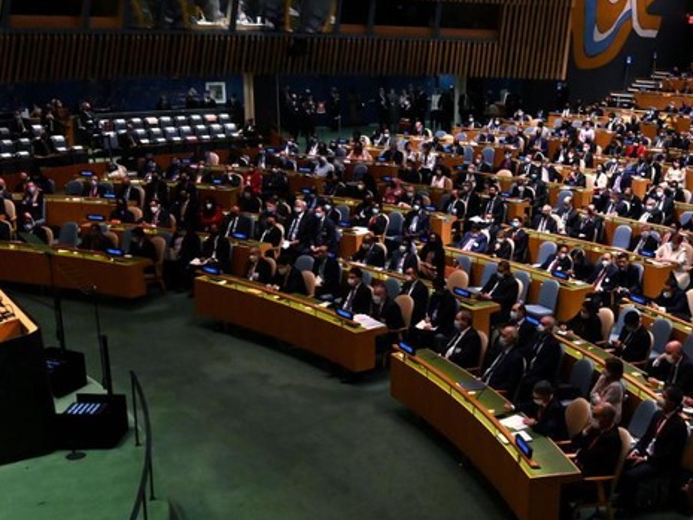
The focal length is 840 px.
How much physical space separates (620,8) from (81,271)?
23127 millimetres

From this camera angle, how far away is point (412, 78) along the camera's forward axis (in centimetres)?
3086

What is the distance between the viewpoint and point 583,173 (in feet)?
61.2

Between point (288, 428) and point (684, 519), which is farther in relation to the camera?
point (288, 428)

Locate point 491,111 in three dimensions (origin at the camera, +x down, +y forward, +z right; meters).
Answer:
(-5.13, 28.67, 4.97)

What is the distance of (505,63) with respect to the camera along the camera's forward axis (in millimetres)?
26662

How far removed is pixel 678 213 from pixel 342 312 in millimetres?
7405

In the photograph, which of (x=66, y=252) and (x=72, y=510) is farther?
(x=66, y=252)

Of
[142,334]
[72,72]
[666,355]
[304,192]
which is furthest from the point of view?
[72,72]

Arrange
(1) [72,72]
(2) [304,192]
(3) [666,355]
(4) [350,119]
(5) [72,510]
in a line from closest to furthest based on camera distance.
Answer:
1. (5) [72,510]
2. (3) [666,355]
3. (2) [304,192]
4. (1) [72,72]
5. (4) [350,119]

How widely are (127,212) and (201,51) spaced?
910cm

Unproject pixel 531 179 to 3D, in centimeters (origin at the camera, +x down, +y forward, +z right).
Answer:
(-168, 1738, 386)

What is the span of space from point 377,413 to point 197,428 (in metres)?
1.94

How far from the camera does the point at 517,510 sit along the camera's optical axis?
274 inches

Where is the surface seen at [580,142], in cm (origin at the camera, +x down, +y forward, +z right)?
(-308, 2164, 612)

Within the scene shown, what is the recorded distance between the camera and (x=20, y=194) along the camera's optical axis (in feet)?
55.3

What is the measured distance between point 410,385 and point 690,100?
2175 cm

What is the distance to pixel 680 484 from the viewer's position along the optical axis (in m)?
7.24

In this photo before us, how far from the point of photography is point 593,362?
28.1ft

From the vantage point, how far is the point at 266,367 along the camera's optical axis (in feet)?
35.2

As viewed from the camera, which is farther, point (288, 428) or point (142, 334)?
point (142, 334)

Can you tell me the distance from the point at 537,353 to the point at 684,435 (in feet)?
6.53

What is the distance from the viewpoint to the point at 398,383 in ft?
30.5
